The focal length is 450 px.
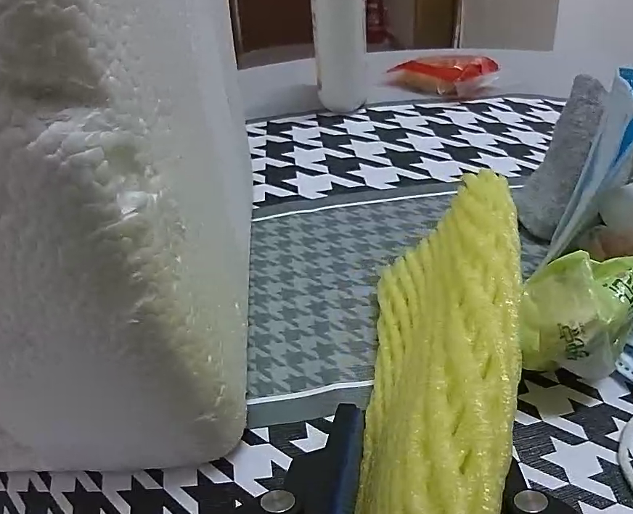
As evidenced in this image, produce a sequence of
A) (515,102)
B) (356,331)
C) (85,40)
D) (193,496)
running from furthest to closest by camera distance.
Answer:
(515,102) → (356,331) → (193,496) → (85,40)

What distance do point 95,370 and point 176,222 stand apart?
1.50 inches

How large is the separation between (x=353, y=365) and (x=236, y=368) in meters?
0.041

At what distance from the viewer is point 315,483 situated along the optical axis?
0.082 m

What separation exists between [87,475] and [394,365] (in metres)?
0.113

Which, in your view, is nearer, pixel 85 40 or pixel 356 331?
pixel 85 40

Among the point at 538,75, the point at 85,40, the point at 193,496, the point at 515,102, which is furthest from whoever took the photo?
the point at 538,75

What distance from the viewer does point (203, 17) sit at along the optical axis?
132mm

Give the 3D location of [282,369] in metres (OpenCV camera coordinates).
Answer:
(-0.013, 0.039, 0.152)

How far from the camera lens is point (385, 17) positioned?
322.3 centimetres

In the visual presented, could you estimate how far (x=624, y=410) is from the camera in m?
0.116

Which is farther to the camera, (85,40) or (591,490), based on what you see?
(591,490)

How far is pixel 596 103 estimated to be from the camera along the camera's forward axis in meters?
0.159

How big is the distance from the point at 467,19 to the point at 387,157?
6.228ft

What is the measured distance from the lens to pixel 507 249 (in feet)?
0.362

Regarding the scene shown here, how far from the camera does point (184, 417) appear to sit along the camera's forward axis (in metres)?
0.107

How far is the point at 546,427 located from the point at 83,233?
5.32 inches

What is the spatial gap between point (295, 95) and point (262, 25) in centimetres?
357.6

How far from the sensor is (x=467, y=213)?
126 millimetres

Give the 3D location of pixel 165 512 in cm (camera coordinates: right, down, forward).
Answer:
(-5.0, 7.6, 11.6)

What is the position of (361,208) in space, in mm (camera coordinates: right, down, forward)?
(22, -24, 220)

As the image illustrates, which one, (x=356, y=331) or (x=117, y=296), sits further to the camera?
(x=356, y=331)

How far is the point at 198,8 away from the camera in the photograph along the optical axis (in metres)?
0.124
